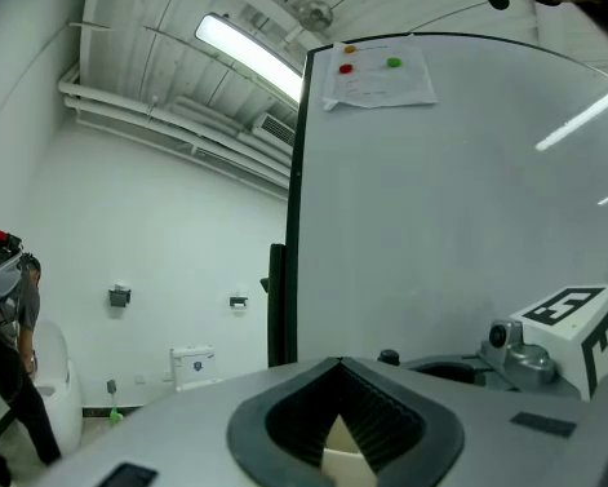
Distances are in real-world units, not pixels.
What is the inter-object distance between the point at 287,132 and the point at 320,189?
199.1 centimetres

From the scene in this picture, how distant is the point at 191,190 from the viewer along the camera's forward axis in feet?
6.588

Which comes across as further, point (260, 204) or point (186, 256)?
point (260, 204)

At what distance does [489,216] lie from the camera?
0.576 feet

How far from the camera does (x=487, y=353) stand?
9.3 cm

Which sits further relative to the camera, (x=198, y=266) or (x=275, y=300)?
(x=198, y=266)

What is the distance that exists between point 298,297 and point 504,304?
0.256m

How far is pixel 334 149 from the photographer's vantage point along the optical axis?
29.6 centimetres

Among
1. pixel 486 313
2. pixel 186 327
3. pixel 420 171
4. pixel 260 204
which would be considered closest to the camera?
pixel 486 313

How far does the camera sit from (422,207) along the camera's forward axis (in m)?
0.216

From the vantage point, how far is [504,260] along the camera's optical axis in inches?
6.14

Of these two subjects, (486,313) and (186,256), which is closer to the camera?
(486,313)

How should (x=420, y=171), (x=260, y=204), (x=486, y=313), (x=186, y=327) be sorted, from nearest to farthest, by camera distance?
(x=486, y=313), (x=420, y=171), (x=186, y=327), (x=260, y=204)

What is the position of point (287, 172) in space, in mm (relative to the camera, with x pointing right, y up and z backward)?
(-207, 832, -2275)

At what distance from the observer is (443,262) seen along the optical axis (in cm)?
18.9

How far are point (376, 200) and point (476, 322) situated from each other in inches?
7.72

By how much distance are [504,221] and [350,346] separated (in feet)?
0.823

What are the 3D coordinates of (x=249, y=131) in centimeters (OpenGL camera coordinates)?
(-59.4, 118.6, -196.4)

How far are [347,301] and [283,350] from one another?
0.108m

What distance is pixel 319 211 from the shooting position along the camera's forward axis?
0.275 metres

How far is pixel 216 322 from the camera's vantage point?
6.250ft

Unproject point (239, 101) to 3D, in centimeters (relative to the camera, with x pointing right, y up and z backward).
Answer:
(-67.3, 140.5, -174.6)

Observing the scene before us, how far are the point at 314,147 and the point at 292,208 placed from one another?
0.114 metres
